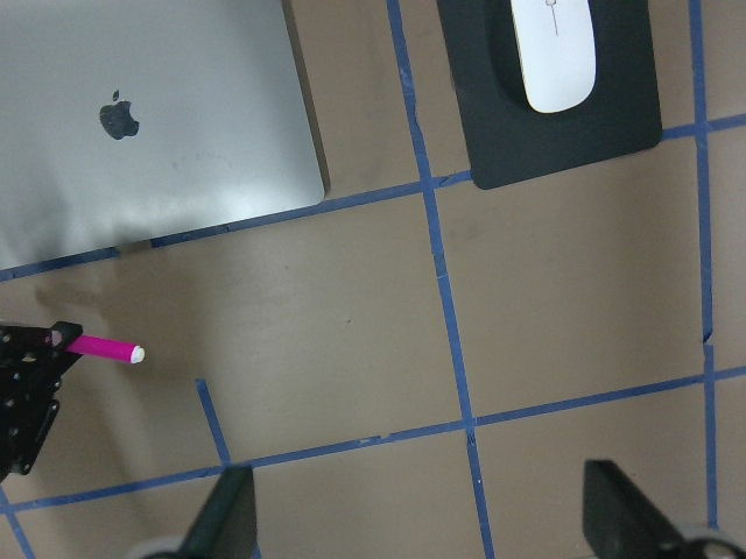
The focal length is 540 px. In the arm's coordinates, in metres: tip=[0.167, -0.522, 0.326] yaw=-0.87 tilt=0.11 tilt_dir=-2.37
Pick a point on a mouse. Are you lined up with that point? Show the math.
Mouse: at (542, 40)
Going straight down, the gripper lands at: (387, 267)
Offset right in the image ≈ 0.122 m
Offset up in the image ≈ 0.180 m
Image right, in the arm's axes = (cos(yaw), sin(yaw)) = (cos(-0.87), sin(-0.87)) = (0.645, -0.764)
Image up, in the arm's axes = (-sin(yaw), cos(yaw)) = (0.764, 0.645)
Move = offset right × image right + offset up × image up = 0.122 × (0.645, -0.764) + 0.180 × (0.764, 0.645) = (0.216, 0.023) m
Goal = tip + move = (0.167, -0.522) + (0.216, 0.023) = (0.383, -0.499) m
Length of the move = √(0.216² + 0.023²) = 0.217 m
Lined up (within 0.02 m)? 0.217 ≥ 0.02, so no
